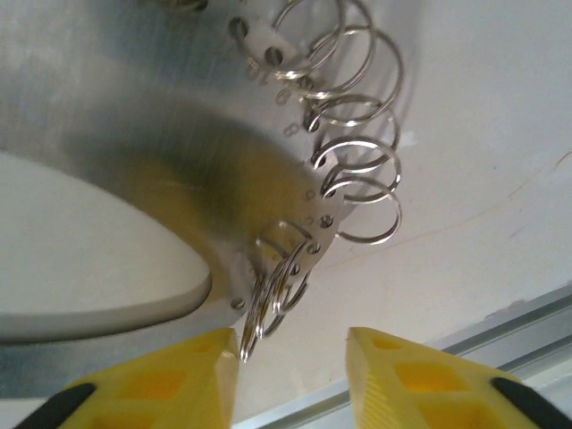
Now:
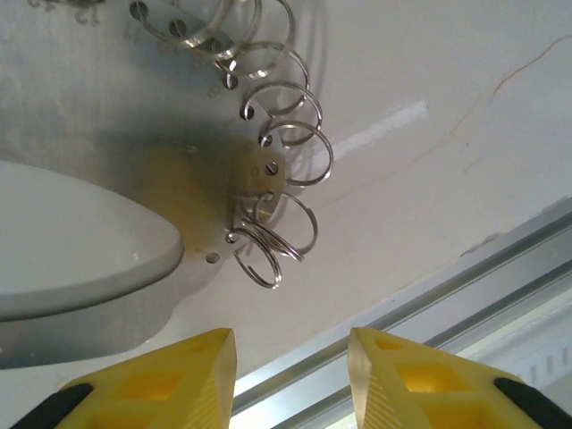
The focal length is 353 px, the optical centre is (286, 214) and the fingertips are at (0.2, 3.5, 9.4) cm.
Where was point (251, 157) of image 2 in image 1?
[308, 206]
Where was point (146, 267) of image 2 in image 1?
[164, 303]
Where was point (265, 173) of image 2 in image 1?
[318, 225]
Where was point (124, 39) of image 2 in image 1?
[213, 55]
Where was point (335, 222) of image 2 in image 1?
[379, 271]
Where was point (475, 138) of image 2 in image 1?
[529, 204]
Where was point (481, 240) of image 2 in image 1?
[507, 305]
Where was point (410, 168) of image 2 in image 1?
[463, 229]
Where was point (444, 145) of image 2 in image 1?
[500, 208]
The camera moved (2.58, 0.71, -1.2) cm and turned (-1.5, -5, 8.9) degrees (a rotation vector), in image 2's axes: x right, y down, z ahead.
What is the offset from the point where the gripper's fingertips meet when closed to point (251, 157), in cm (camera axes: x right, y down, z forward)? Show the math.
Match in image 1: (308, 206)
Lens distortion: small
With the camera's turn undone = (308, 206) rotated by (1.5, 5, -8.9) degrees = (337, 191)
Shift in x = 337 - 251 = 86 px
Pixels from centre = 337 - 286 = 51 px
Depth = (focal length * move right - pixels from centre * move ahead) / shift = (353 * 2.58 - 51 * (-1.2)) / 86 = (910.74 - (-61.2)) / 86 = 971.94 / 86 = 11.3 cm
Right of the camera = (x - centre x) * depth / focal length = (251 - 286) * 11.3 / 353 = -1.1 cm
Down from the camera = (y - centre y) * depth / focal length = (157 - 214) * 11.3 / 353 = -1.8 cm
Offset = (right, down, depth) - fingertips = (-1.1, -1.8, 11.3) - (0.2, 3.5, 9.4) = (-1.3, -5.3, 1.9) cm
Is that point where the fingertips would close? no
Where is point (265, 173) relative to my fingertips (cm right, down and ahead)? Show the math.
Match in image 1: (318, 225)
Lens distortion: small
With the camera's turn undone = (318, 225) rotated by (1.5, 5, -8.9) degrees = (350, 208)
Shift in x = 350 - 265 = 85 px
Pixels from centre = 350 - 286 = 64 px
Depth = (focal length * move right - pixels from centre * move ahead) / shift = (353 * 2.58 - 64 * (-1.2)) / 85 = (910.74 - (-76.8)) / 85 = 987.54 / 85 = 11.6 cm
Right of the camera = (x - centre x) * depth / focal length = (265 - 286) * 11.6 / 353 = -0.7 cm
Down from the camera = (y - centre y) * depth / focal length = (173 - 214) * 11.6 / 353 = -1.3 cm
Offset = (right, down, depth) - fingertips = (-0.7, -1.3, 11.6) - (0.2, 3.5, 9.4) = (-0.9, -4.8, 2.2) cm
Is that point where the fingertips would close? no
